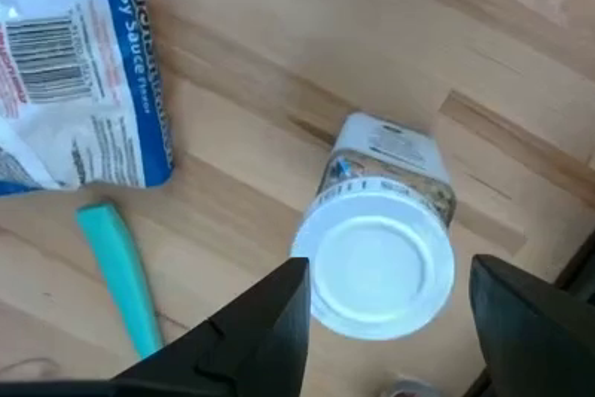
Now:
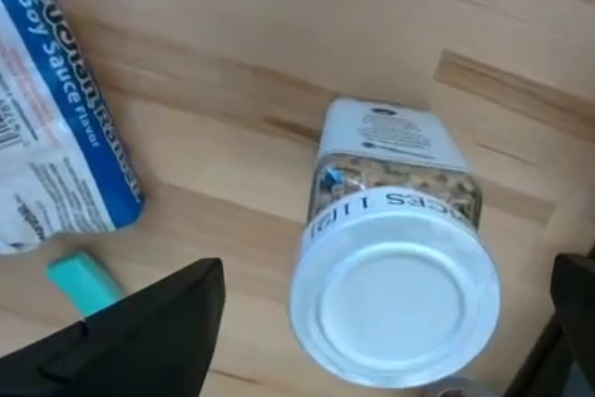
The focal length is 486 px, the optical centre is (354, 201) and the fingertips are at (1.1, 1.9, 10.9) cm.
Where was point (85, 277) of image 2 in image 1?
[107, 226]
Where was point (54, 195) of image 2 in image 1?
[103, 147]
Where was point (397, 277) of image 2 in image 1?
[378, 244]
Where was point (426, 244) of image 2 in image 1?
[403, 223]
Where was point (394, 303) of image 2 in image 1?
[371, 265]
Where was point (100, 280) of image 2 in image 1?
[119, 231]
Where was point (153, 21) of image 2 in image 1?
[216, 19]
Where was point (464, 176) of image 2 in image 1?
[445, 186]
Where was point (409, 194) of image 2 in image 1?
[399, 185]
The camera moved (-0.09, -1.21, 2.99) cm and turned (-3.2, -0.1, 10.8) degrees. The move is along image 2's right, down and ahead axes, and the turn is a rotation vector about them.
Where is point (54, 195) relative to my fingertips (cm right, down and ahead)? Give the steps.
In image 1: (103, 147)
Lens distortion: small
With the camera's turn undone = (103, 147) rotated by (3.2, 0.1, -10.8) degrees = (95, 168)
Shift in x = 95 - 54 = 41 px
Pixels from centre = 95 - 354 = -259 px
Depth = (focal length × move right - pixels from centre × move ahead) / shift = (486 × (-0.09) - (-259) × 2.99) / 41 = (-43.74 - (-774.41)) / 41 = 730.67 / 41 = 17.8 cm
Right of the camera = (x - centre x) × depth / focal length = (54 - 354) × 17.8 / 486 = -11.0 cm
Down from the camera = (y - centre y) × depth / focal length = (195 - 201) × 17.8 / 486 = -0.2 cm
Offset = (right, down, depth) - fingertips = (-11.0, -0.2, 17.8) - (1.1, 1.9, 10.9) = (-12.1, -2.1, 6.9) cm
Between the fingers? no
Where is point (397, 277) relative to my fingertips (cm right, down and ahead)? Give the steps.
In image 1: (378, 244)
Lens distortion: small
With the camera's turn undone = (378, 244) rotated by (3.2, 0.1, -10.8) degrees = (384, 212)
Shift in y = 212 - 277 = -65 px
Pixels from centre = 212 - 201 = 11 px
Depth = (focal length × move down - pixels from centre × move ahead) / shift = (486 × (-1.21) - 11 × 2.99) / (-65) = (-588.06 - 32.89) / (-65) = -620.95 / (-65) = 9.6 cm
Right of the camera = (x - centre x) × depth / focal length = (397 - 354) × 9.6 / 486 = 0.8 cm
Down from the camera = (y - centre y) × depth / focal length = (277 - 201) × 9.6 / 486 = 1.5 cm
Offset = (right, down, depth) - fingertips = (0.8, 1.5, 9.6) - (1.1, 1.9, 10.9) = (-0.3, -0.4, -1.3) cm
Between the fingers? yes
